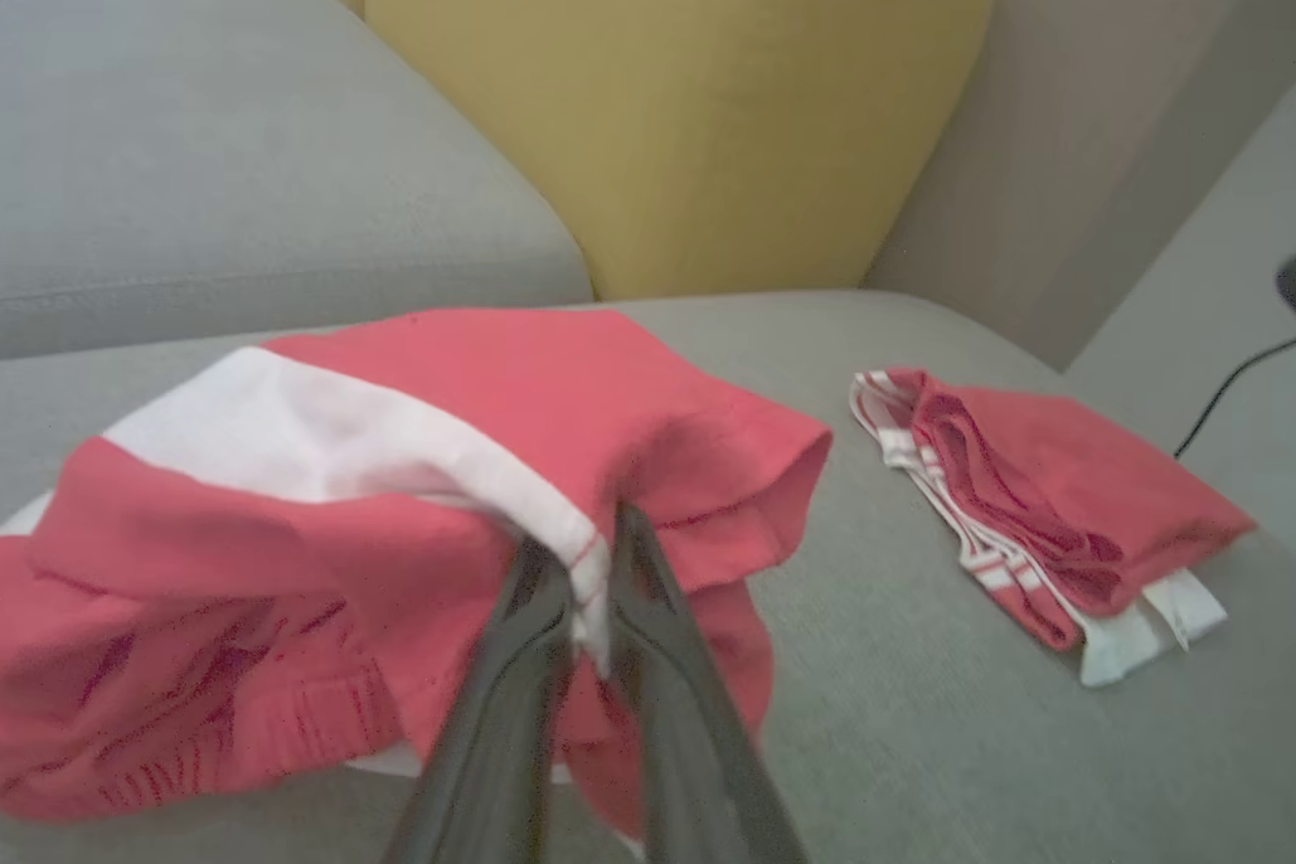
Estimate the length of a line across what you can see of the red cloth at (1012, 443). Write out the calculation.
Real size ≈ 15.5 cm
Edge pixels: (919, 371), (1173, 570)
Size in the image = √((1173 − 919)² + (570 − 371)²) = 323 px
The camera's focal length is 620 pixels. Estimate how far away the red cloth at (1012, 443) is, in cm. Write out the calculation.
Distance = focal length × real size ÷ size in the image = 620 × 15.5 ÷ 323 = 29.8 cm
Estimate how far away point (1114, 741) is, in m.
0.24
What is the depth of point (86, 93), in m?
0.53
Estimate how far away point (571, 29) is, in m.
0.60
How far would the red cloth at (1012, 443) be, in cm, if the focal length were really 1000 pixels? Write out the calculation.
Distance = focal length × real size ÷ size in the image = 1000 × 15.5 ÷ 323 = 48.0 cm
